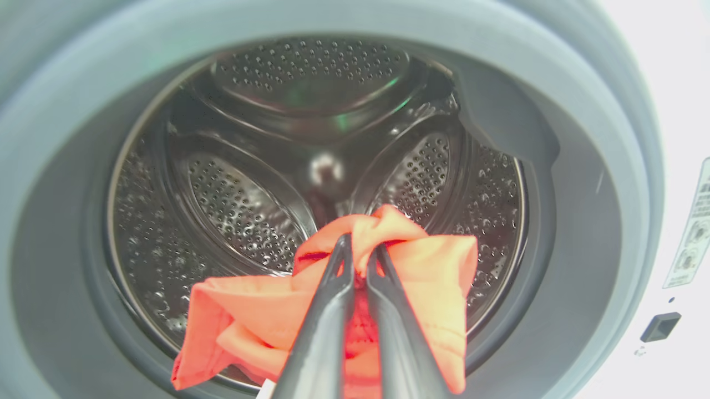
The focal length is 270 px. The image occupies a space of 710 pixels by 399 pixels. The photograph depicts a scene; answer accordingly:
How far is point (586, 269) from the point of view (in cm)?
11.4

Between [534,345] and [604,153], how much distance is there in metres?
0.12

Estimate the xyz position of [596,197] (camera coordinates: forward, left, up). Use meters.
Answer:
(0.096, -0.089, 0.000)

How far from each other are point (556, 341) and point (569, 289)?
1.16 inches

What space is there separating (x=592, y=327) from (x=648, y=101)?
10.0 centimetres

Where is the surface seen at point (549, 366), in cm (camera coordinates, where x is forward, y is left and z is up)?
(13.6, -10.1, -8.7)

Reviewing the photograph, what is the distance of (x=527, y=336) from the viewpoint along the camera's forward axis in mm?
149

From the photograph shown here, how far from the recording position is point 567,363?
12.8 centimetres

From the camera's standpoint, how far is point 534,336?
0.14 metres

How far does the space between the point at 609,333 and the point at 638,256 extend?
0.143ft

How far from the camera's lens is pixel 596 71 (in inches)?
2.68

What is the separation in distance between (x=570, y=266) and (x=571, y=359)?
0.155 ft

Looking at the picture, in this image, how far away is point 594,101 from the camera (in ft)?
0.23

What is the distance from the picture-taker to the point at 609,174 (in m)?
0.08

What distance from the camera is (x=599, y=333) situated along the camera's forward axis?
115 mm

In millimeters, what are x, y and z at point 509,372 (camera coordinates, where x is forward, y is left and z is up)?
(155, -91, -102)

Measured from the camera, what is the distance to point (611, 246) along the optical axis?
99 millimetres
